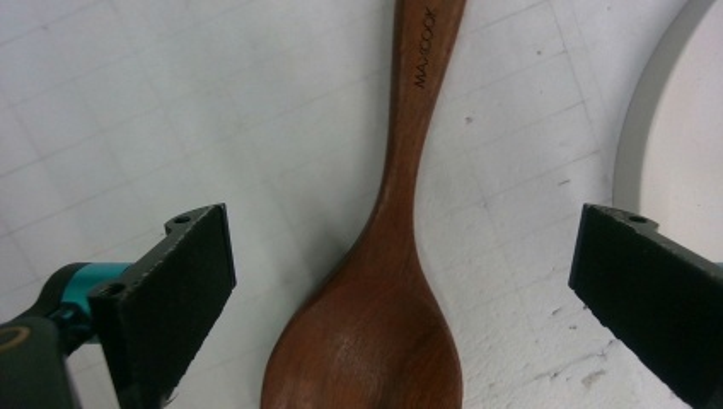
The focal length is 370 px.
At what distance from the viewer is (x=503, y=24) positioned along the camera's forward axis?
0.129 metres

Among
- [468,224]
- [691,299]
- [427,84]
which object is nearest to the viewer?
[691,299]

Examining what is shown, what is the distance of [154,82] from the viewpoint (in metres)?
0.128

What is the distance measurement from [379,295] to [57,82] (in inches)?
5.25

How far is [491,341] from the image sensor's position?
0.146 m

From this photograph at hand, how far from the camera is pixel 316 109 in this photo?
13.1 cm

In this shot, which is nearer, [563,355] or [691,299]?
[691,299]

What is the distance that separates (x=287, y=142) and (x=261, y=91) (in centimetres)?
2.0

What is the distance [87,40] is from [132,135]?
34mm

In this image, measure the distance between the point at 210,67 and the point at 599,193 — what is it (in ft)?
0.489

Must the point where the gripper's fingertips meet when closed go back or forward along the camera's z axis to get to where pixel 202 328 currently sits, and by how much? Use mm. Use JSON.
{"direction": "back", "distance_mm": 35}

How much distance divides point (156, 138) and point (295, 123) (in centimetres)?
5.0

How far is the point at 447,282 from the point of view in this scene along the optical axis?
0.142 m

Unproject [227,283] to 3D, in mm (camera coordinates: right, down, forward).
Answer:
(-33, 20, 90)

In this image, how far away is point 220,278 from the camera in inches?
3.40

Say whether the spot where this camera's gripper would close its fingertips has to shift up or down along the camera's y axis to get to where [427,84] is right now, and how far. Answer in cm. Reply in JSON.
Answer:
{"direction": "up", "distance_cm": 4.5}

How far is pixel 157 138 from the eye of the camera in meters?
0.131

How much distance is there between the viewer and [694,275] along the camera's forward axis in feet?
0.205

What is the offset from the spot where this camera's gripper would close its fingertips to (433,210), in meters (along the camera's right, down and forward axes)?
(0.018, -0.004, 0.025)

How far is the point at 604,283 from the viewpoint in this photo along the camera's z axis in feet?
0.272

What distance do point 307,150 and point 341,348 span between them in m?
0.071

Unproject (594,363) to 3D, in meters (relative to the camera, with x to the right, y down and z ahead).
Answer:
(0.094, 0.065, 0.148)

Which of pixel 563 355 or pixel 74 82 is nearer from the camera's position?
pixel 74 82

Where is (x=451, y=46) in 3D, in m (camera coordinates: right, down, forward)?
(0.029, -0.050, 0.119)

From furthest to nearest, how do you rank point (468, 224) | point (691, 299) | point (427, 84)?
point (468, 224) → point (427, 84) → point (691, 299)

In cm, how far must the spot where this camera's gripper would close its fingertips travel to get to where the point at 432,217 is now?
3.1
